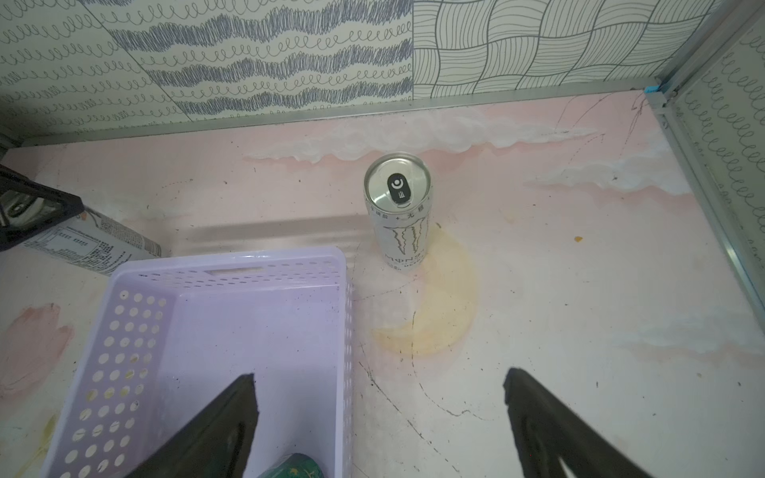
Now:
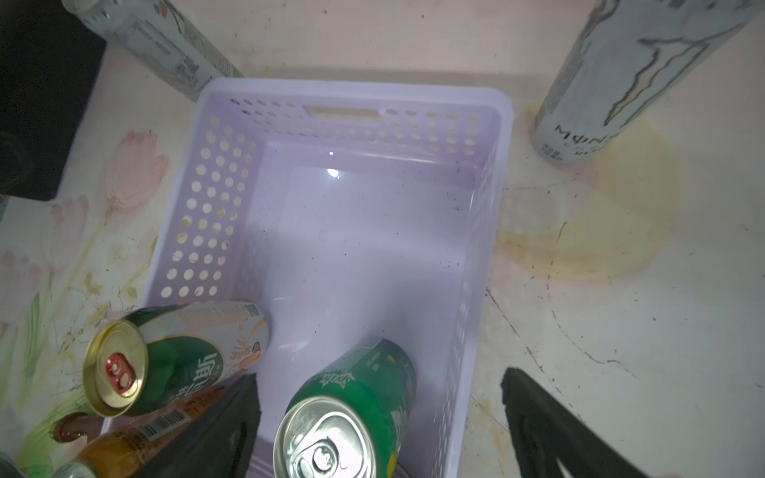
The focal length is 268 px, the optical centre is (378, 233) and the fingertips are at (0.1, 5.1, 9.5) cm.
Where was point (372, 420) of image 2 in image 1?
out of view
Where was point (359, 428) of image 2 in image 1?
out of view
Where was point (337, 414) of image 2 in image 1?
out of view
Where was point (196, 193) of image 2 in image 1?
[103, 365]
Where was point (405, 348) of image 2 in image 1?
[313, 456]
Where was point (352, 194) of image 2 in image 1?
[254, 325]
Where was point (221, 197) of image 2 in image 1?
[130, 359]
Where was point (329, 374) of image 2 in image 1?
out of view
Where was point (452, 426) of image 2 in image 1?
out of view
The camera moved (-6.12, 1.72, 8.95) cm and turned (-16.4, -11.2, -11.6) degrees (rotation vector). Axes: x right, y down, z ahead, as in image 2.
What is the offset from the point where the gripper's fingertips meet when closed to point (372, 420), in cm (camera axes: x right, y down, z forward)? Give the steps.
Match in image 1: out of view, so can't triangulate
Depth ≈ 13.3 cm
Right of the camera ≈ -0.3 cm
Down from the camera ≈ 8.6 cm
From the fingertips = (right, down, depth) - fingertips = (-0.3, 8.6, 13.3) - (0.1, 5.1, 9.5) = (-0.4, 3.5, 3.8) cm
Between the fingers? no
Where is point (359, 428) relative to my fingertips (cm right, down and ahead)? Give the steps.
Match in image 1: out of view, so can't triangulate
Depth ≈ 12.9 cm
Right of the camera ≈ -0.9 cm
Down from the camera ≈ 8.7 cm
From the fingertips = (right, down, depth) - fingertips = (-0.9, 8.7, 12.9) - (0.1, 5.1, 9.5) = (-1.0, 3.6, 3.4) cm
Between the fingers? no
